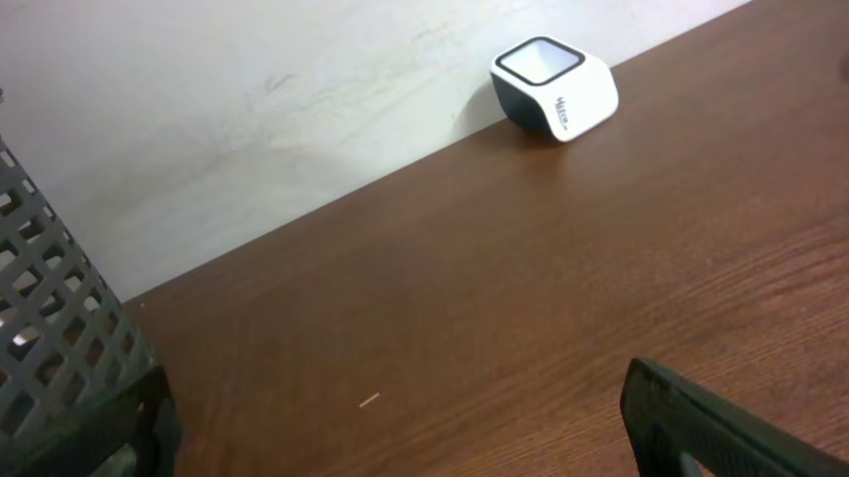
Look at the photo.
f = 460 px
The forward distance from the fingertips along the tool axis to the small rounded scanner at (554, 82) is 17 inches.
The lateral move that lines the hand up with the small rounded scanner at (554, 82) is 6 inches right.
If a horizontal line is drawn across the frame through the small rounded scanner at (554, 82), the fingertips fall below it.
